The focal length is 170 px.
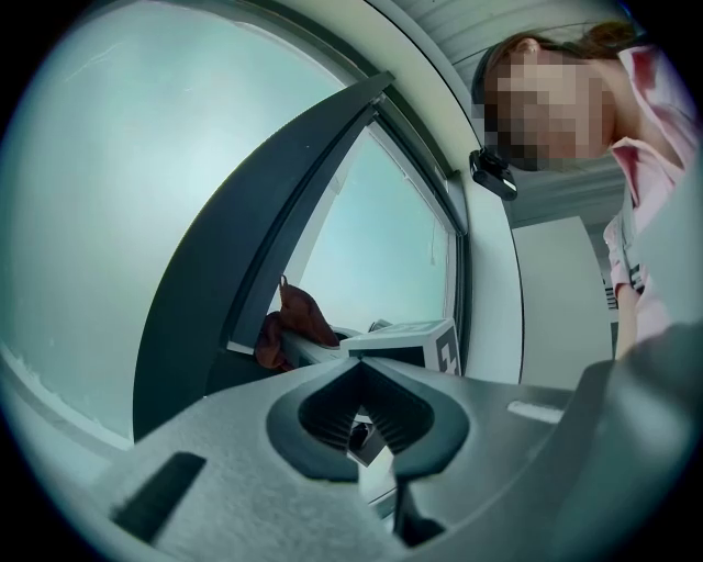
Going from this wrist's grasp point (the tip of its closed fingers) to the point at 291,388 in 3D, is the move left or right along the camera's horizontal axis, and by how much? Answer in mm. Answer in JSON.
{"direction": "left", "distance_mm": 38}

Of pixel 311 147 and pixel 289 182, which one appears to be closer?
pixel 289 182

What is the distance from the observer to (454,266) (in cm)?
82.5

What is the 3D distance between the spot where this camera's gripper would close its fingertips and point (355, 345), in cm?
1.0

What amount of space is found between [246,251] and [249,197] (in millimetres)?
68

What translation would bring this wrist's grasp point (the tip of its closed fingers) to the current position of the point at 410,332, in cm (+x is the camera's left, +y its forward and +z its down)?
(-3.1, 0.0, -1.5)

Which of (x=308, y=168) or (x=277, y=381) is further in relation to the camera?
(x=308, y=168)

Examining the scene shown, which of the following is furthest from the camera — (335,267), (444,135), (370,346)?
(444,135)

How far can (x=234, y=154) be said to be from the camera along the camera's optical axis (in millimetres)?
230

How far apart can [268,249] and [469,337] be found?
0.889 meters

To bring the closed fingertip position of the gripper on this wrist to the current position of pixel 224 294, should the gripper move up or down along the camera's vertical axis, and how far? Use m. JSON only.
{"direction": "up", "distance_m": 0.036}

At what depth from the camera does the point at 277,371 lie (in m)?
0.198

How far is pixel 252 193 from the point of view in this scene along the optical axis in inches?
6.63

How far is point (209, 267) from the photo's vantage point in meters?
0.136

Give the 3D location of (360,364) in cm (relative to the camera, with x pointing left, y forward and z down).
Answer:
(-0.4, 9.7, 5.5)

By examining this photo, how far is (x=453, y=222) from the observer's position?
81.5 centimetres

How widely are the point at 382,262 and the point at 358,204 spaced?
183mm

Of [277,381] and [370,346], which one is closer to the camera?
[277,381]

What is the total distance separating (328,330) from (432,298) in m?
0.617

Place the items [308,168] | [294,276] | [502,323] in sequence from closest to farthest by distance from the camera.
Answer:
[308,168] → [294,276] → [502,323]

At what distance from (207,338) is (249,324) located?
0.183ft

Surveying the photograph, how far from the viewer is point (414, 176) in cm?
65.2

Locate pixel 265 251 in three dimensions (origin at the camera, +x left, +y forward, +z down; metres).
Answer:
(0.116, 0.200, -0.033)

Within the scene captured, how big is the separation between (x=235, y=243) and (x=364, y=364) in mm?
173

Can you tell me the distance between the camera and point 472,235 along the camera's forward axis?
0.892 m

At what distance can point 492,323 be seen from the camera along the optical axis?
0.653 m

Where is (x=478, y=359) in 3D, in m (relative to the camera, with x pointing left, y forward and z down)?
(-0.582, 0.629, 0.388)
